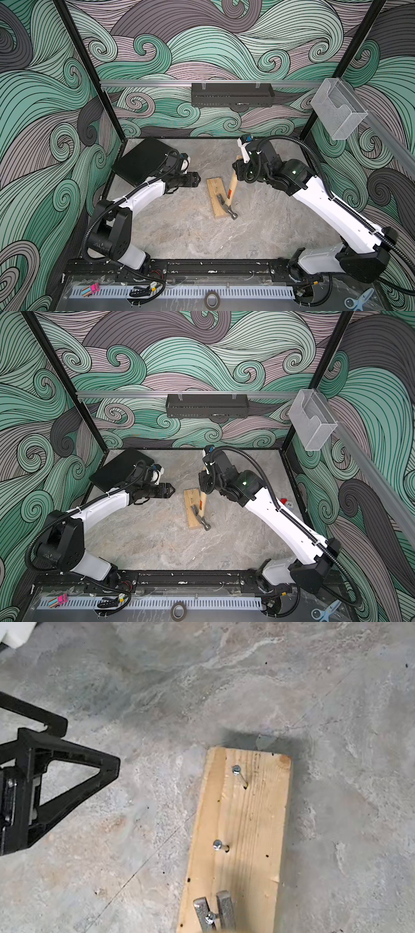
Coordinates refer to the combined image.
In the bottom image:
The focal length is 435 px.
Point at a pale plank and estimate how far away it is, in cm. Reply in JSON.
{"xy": [249, 805], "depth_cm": 37.8}
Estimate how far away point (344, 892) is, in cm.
38.2
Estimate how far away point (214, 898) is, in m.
0.363
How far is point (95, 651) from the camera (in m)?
0.506
